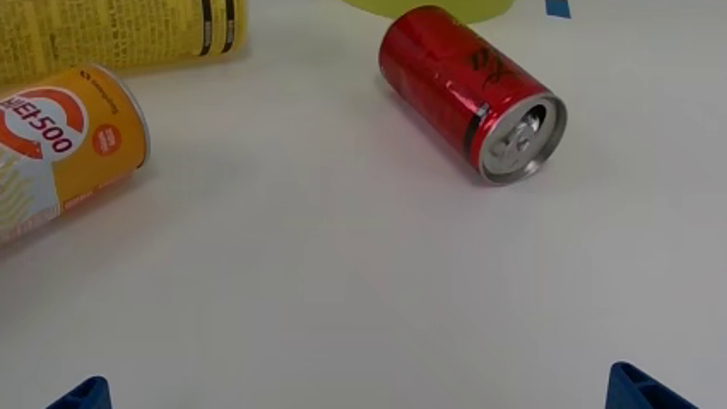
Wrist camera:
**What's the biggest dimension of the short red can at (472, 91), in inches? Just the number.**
4.4

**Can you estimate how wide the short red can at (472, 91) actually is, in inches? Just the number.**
2.0

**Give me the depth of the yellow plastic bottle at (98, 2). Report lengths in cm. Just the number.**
34.1

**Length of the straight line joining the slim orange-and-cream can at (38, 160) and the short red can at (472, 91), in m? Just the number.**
0.194

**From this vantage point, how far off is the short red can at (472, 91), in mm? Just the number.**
324

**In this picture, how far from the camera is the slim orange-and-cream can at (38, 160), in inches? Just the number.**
10.0

